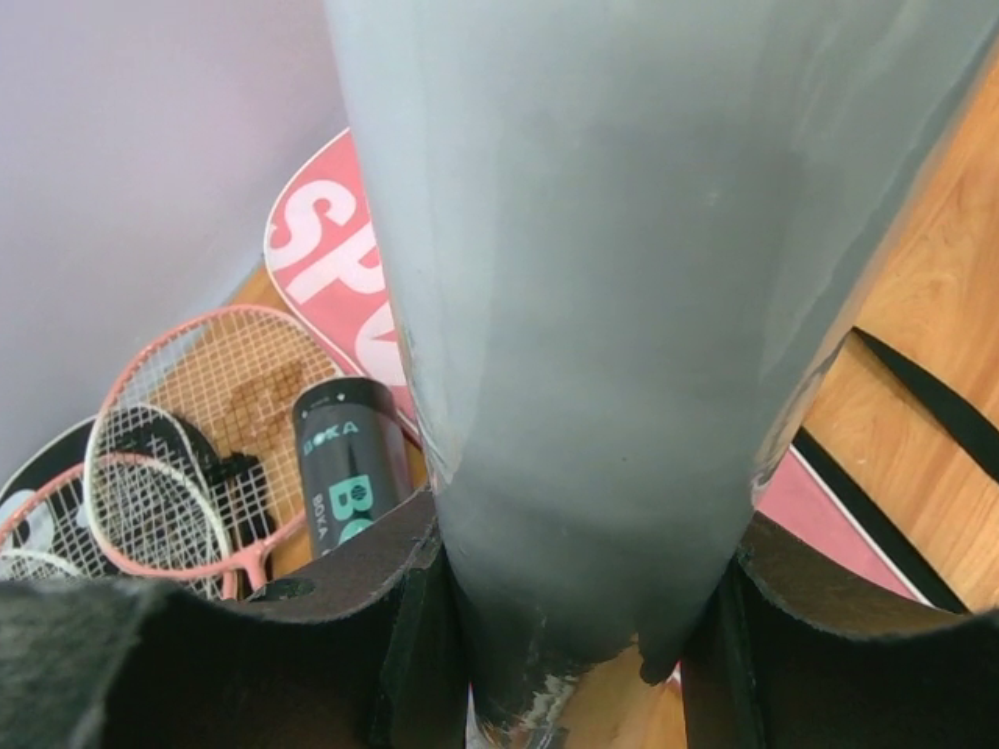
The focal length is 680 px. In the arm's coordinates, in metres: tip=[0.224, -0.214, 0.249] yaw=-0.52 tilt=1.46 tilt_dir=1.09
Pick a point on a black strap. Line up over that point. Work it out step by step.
Black strap: at (982, 440)
Going straight down, the gripper lands at: (748, 650)
Gap right in the image ~ 0.132 m
Gap up in the image ~ 0.094 m
Image right, in the arm's axes = (cos(yaw), sin(yaw)) = (cos(-0.52), sin(-0.52)) = (0.868, -0.497)
Image up, in the arm's axes = (-sin(yaw), cos(yaw)) = (0.497, 0.868)
Move = gap right * image right + gap up * image up = 0.132 * (0.868, -0.497) + 0.094 * (0.497, 0.868) = (0.161, 0.016) m
New position = tip + move = (0.224, -0.214) + (0.161, 0.016) = (0.385, -0.198) m
Distance to move = sqrt(0.161**2 + 0.016**2) = 0.162 m
Lined up to begin with (within 0.02 m)? 0.162 >= 0.02, so no
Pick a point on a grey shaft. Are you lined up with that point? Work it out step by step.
Grey shaft: at (642, 159)
Going straight down, the gripper lands at: (748, 650)
Gap right in the image ~ 0.041 m (measured parallel to the ground, though from here the point appears left of the landing spot)
Gap up in the image ~ -0.025 m (measured parallel to the ground, though from here the point appears above the landing spot)
Image right, in the arm's axes = (cos(yaw), sin(yaw)) = (cos(-0.52), sin(-0.52)) = (0.868, -0.497)
Image up, in the arm's axes = (-sin(yaw), cos(yaw)) = (0.497, 0.868)
Move = gap right * image right + gap up * image up = 0.041 * (0.868, -0.497) + (-0.025) * (0.497, 0.868) = (0.023, -0.042) m
New position = tip + move = (0.224, -0.214) + (0.023, -0.042) = (0.247, -0.256) m
Distance to move = sqrt(0.023**2 + (-0.042)**2) = 0.048 m
Lined up (within 0.02 m)? 0.048 >= 0.02, so no
